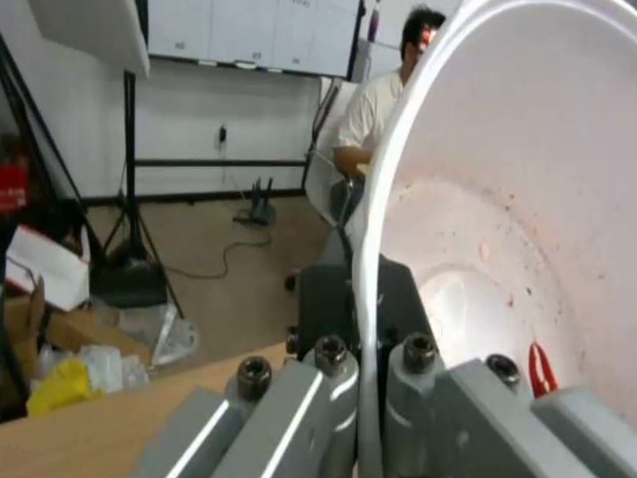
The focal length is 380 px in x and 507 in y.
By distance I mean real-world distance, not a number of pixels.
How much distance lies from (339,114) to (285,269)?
2.849ft

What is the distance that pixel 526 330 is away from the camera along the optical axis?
22.1 centimetres

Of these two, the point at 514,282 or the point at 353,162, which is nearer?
the point at 514,282

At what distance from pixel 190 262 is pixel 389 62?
209.8 cm

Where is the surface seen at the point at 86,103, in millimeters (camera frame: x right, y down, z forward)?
(-1409, -616, 2286)

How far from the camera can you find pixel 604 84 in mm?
195

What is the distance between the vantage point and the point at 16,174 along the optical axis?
195.1 cm

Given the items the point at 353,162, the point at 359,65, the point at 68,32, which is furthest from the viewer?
the point at 359,65

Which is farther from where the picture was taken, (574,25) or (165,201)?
(165,201)

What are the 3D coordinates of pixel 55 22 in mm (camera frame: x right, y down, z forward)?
(-933, -577, 1340)

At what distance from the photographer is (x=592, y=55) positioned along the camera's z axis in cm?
18.8

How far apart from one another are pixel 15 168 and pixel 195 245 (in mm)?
988

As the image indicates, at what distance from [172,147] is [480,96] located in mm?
2732

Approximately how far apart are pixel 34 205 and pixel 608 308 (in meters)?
2.526

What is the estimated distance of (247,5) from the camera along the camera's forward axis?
8.106ft

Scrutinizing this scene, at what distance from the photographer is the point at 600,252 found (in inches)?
8.74

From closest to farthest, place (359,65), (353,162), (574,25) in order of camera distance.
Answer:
(574,25) → (353,162) → (359,65)

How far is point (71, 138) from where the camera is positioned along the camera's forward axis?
7.565ft

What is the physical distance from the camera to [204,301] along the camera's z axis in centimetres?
209.1

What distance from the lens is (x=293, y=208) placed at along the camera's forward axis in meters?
3.236

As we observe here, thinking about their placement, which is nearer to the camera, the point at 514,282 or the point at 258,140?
the point at 514,282

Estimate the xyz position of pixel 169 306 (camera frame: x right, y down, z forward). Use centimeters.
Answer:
(-75.9, 25.9, 191.3)

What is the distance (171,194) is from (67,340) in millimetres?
1390
